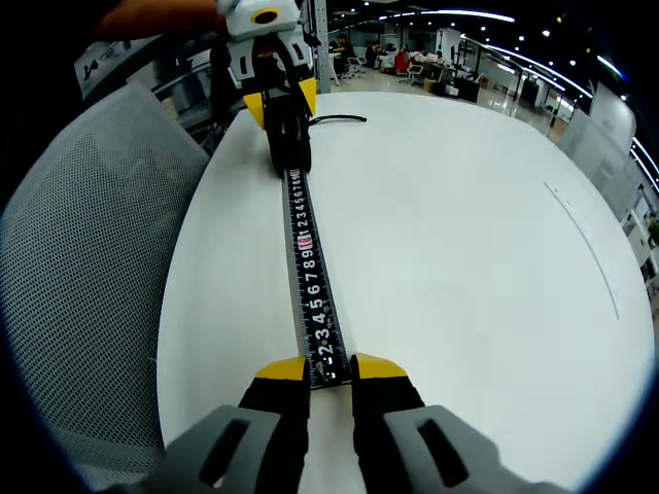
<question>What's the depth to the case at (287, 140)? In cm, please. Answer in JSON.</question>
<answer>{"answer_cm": 20.2}</answer>
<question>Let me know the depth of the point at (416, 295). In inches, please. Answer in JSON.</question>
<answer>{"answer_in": 5.9}</answer>
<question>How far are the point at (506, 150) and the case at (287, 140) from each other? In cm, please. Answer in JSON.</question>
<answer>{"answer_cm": 43.3}</answer>
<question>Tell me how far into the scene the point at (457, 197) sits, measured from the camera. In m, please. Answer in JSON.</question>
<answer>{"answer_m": 0.212}</answer>
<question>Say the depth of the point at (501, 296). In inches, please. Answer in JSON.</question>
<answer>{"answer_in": 5.6}</answer>
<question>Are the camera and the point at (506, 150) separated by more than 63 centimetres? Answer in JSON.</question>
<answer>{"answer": false}</answer>
